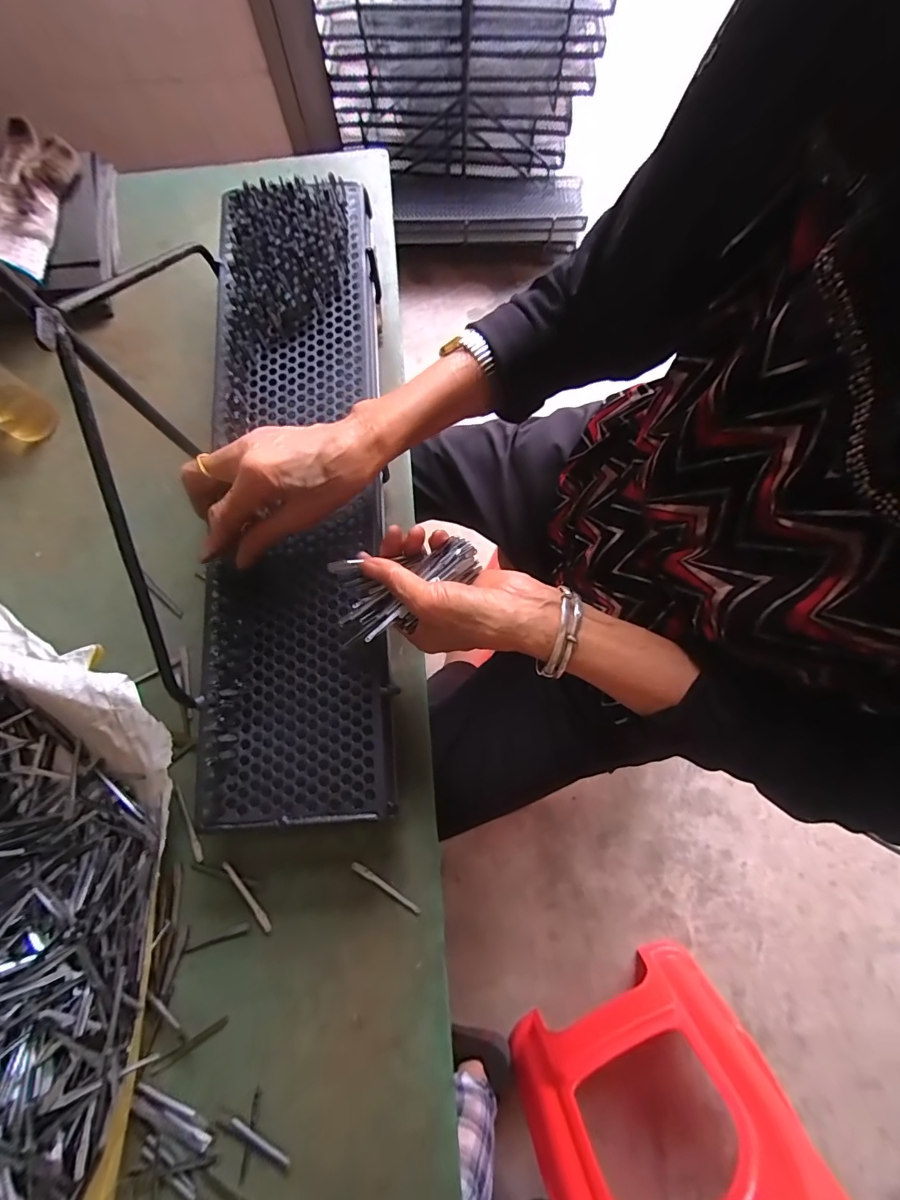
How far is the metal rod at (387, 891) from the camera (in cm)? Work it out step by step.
Opposite edges: (351, 863), (420, 913)
Physical span: about 7.2 cm
Apparent span = sqrt((420 - 351)^2 + (913 - 863)^2) = 85 px
Focal length: about 450 px
Distance = focal length * physical span / apparent span = 450 * 7.2 / 85 = 38.1 cm
